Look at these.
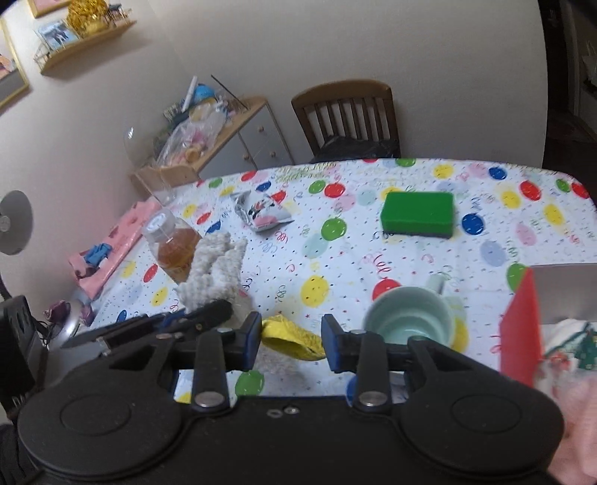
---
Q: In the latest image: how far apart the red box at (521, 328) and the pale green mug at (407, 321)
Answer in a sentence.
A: The distance of the red box at (521, 328) from the pale green mug at (407, 321) is about 120 mm.
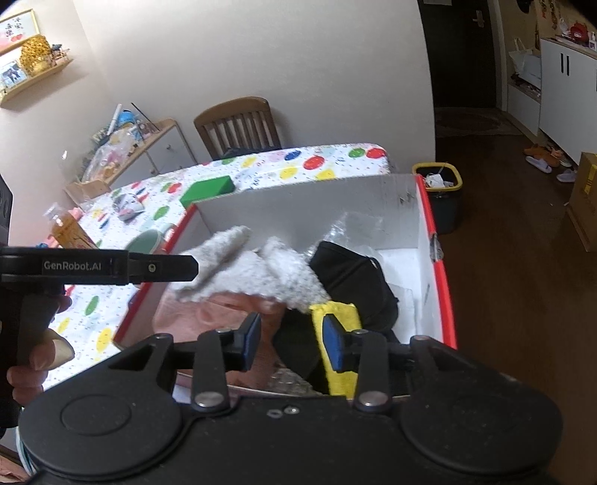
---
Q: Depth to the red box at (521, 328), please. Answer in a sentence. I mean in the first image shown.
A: The camera is separated from the red box at (521, 328) by 169 mm.
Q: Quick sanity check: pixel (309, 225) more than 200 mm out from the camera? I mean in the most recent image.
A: Yes
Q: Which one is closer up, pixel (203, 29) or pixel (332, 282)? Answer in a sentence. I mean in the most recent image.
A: Comparing pixel (203, 29) and pixel (332, 282), the smaller distance from the camera belongs to pixel (332, 282).
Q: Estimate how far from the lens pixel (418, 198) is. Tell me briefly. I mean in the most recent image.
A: Measured from the camera, pixel (418, 198) is 243 mm away.
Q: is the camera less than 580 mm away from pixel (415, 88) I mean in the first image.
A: No
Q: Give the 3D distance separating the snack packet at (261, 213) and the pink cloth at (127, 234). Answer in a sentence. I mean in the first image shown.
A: The real-world distance between the snack packet at (261, 213) and the pink cloth at (127, 234) is approximately 491 mm.
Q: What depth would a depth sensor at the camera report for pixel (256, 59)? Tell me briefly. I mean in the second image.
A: Pixel (256, 59) appears at a camera distance of 969 mm.
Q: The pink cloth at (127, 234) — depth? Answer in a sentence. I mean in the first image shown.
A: The camera sees the pink cloth at (127, 234) at a depth of 709 mm.
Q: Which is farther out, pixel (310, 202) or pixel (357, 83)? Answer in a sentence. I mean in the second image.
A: Looking at pixel (310, 202) and pixel (357, 83), the one further back is pixel (357, 83).
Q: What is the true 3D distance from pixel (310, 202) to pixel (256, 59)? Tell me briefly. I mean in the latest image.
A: As the crow flies, pixel (310, 202) to pixel (256, 59) is 1041 mm.
